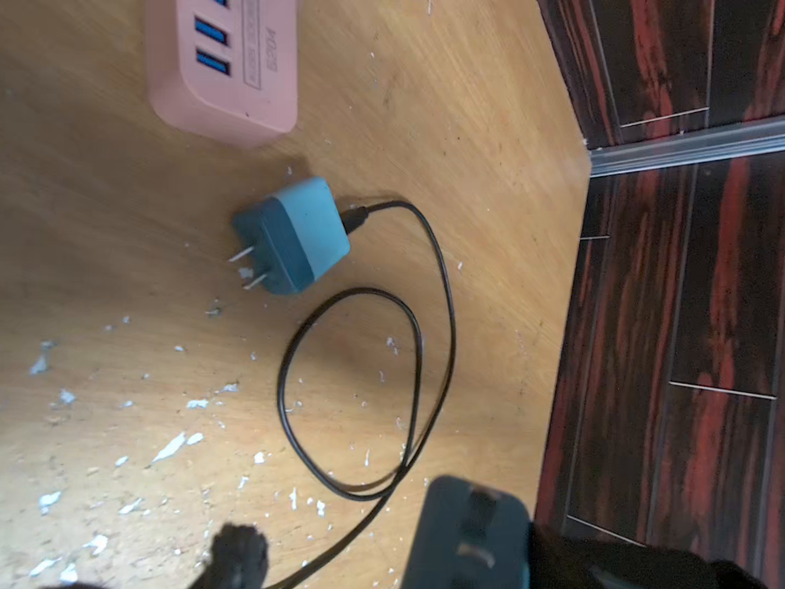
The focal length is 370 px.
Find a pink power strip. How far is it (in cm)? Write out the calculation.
Pixel: (221, 46)
Opposite edges: (147, 73), (296, 73)
Span in the image = 296 - 147 = 149 px
Real span ≈ 5.5 cm
Depth = focal length × real span / span in the image = 370 × 5.5 / 149 = 13.7 cm
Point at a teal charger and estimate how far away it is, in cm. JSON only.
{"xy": [291, 229], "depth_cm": 16.8}
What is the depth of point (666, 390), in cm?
54.6
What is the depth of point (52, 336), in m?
0.130
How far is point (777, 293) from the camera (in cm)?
49.9
